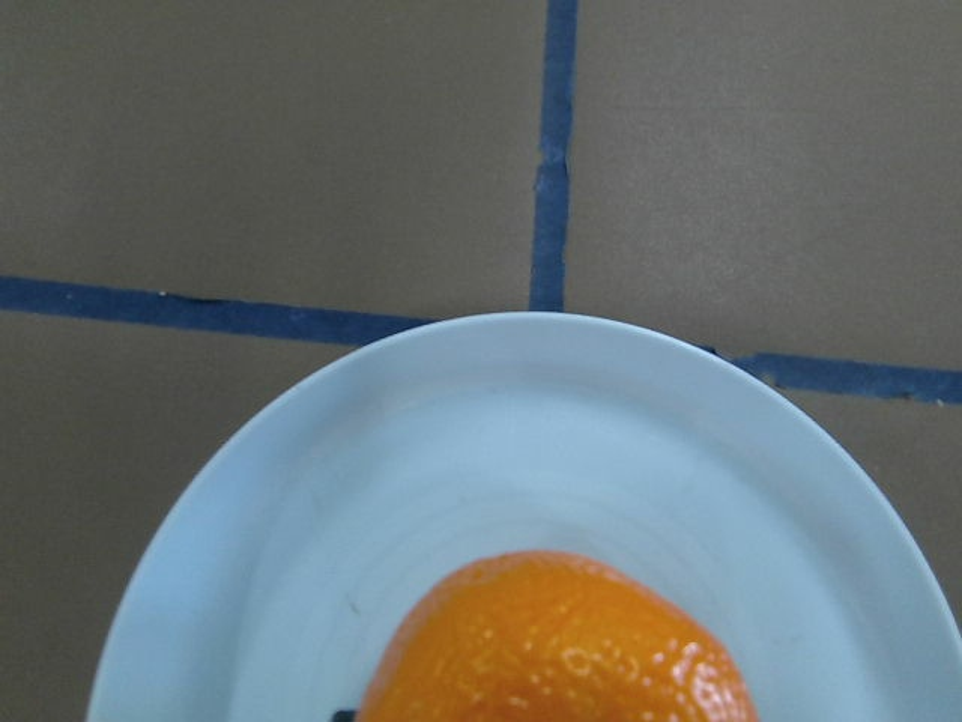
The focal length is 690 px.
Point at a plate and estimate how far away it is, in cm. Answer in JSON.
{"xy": [526, 420], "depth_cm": 18.6}
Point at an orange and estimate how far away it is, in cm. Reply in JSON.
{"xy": [556, 649], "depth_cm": 14.8}
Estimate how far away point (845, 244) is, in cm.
20.4
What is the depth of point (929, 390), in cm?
19.7
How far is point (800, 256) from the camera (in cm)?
20.3
